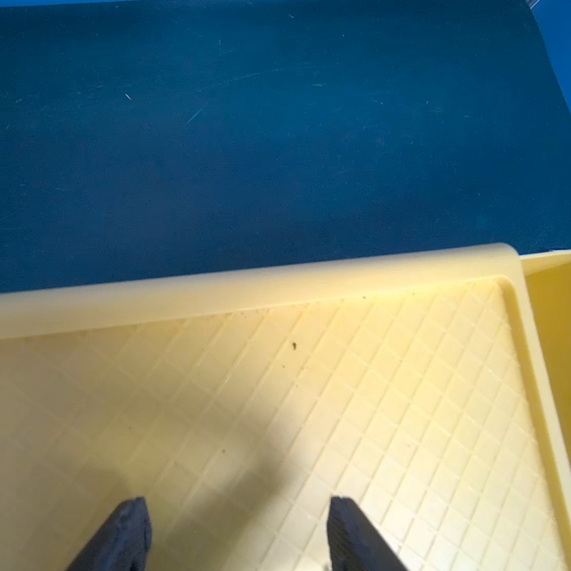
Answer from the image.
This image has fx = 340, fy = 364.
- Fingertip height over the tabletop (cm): 22.8
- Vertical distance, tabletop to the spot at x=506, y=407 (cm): 21.6
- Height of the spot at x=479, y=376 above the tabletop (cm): 21.6
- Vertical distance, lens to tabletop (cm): 32.7
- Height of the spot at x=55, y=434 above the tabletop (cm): 21.9
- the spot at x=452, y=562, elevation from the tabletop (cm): 21.7
